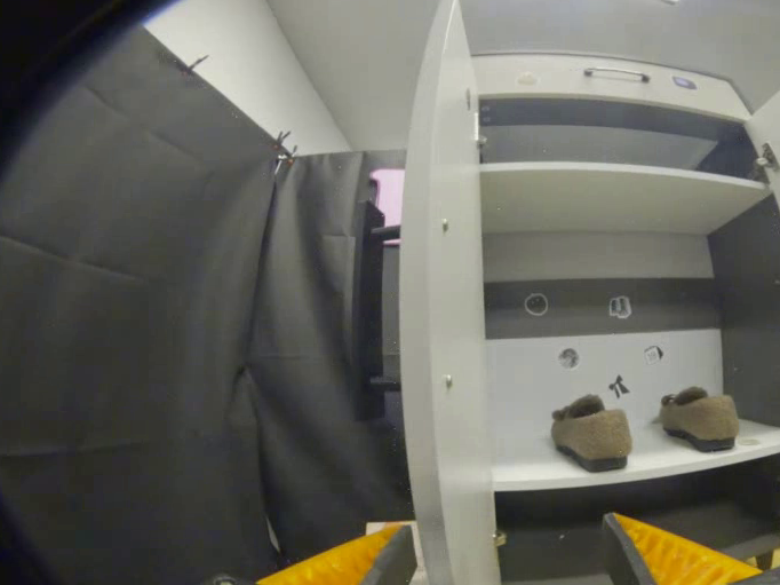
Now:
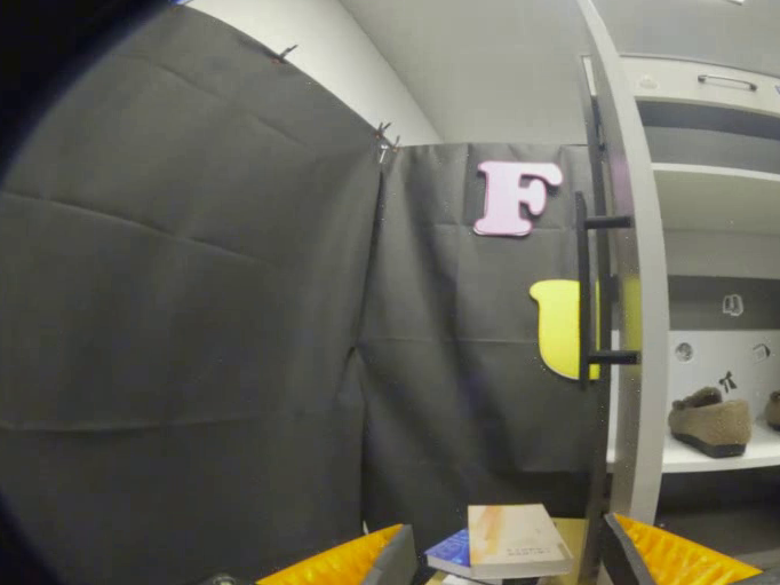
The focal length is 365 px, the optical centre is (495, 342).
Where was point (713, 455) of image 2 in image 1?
[590, 469]
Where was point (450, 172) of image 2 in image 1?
[342, 181]
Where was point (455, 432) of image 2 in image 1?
[349, 449]
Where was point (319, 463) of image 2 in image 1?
[220, 485]
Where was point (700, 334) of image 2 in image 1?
[586, 339]
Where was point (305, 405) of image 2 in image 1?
[200, 427]
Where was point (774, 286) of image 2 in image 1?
[668, 286]
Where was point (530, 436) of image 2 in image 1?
hidden
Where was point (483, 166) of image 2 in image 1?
[375, 174]
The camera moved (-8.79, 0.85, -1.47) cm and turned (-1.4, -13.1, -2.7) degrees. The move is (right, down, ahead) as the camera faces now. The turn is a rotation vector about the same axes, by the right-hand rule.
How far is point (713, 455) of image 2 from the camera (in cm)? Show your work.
In image 1: (590, 469)
Lens distortion: too large to triangulate
Depth ≈ 41.7 cm
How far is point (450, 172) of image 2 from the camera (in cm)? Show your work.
In image 1: (342, 181)
Lens distortion: too large to triangulate
Depth ≈ 114.9 cm
